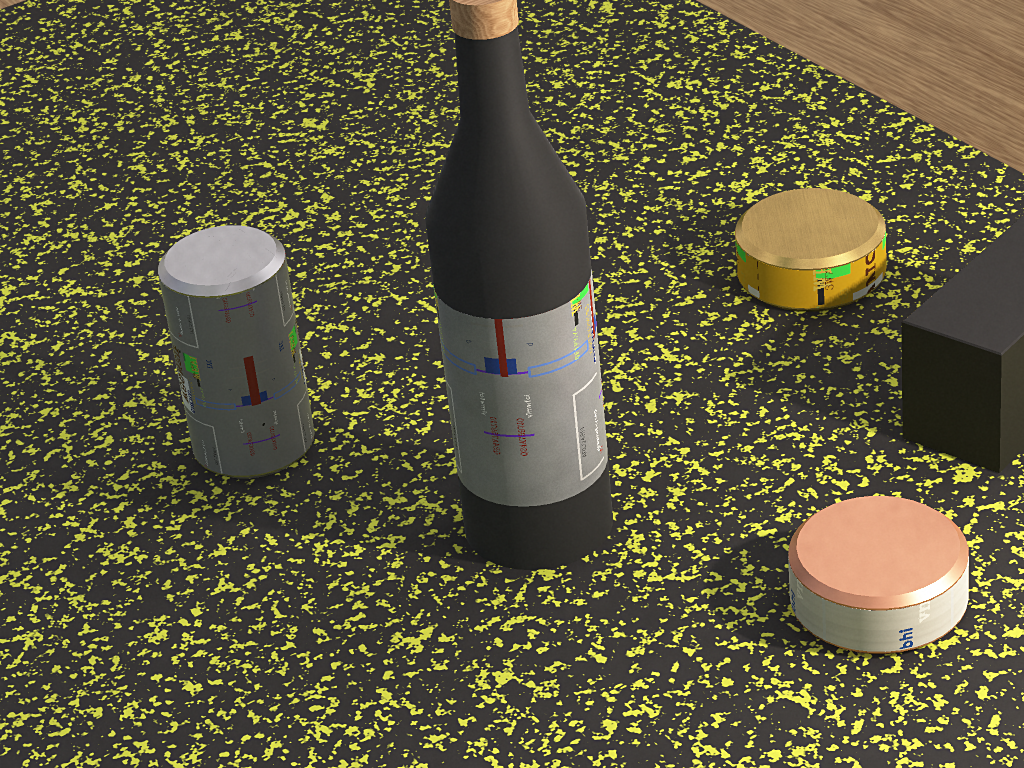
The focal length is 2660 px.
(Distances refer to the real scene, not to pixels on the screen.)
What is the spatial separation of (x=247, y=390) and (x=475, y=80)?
0.257 metres

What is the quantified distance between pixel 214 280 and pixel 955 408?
1.253 feet

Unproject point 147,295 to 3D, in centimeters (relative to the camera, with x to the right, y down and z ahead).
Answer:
(-21.6, -5.2, 157.1)

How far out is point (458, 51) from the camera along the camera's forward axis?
3.921ft

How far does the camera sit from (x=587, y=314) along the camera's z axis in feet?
4.147

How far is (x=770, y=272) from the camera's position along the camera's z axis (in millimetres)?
1482

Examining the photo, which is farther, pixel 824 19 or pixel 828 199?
pixel 824 19

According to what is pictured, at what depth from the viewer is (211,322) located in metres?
1.349

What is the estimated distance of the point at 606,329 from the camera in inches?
58.91

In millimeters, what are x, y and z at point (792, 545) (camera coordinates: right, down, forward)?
(134, 77, 1268)

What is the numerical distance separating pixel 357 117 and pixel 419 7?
15.7 centimetres

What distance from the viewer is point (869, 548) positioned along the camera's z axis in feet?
4.127

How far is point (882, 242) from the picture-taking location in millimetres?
1491

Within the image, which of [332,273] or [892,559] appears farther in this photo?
[332,273]

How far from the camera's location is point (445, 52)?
1.793m

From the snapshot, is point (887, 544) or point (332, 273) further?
point (332, 273)

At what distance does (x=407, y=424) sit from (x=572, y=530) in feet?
0.518

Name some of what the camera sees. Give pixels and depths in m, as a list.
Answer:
- can (237, 350): 1.359 m
